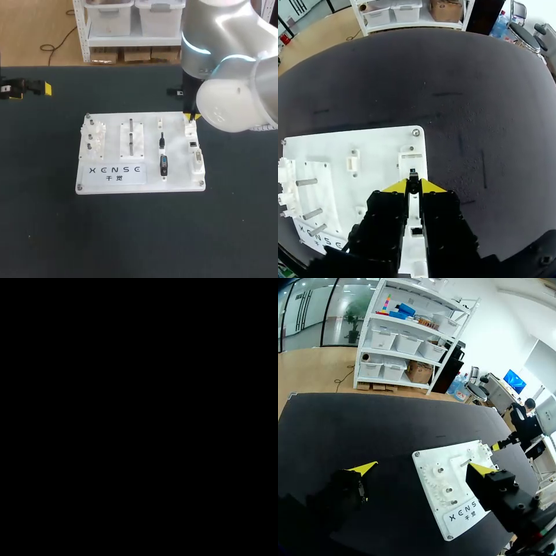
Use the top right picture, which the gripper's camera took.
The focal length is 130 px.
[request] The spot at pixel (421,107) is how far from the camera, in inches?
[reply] Roughly 6.9 in.
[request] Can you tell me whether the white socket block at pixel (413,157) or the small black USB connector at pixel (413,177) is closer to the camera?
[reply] The small black USB connector.
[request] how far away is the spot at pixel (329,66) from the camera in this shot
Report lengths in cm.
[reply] Roughly 19.1 cm.
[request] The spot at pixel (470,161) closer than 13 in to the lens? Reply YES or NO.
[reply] YES.
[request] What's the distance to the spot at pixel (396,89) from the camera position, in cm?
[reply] Roughly 18.0 cm.
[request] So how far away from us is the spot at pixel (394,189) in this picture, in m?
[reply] Roughly 0.087 m.
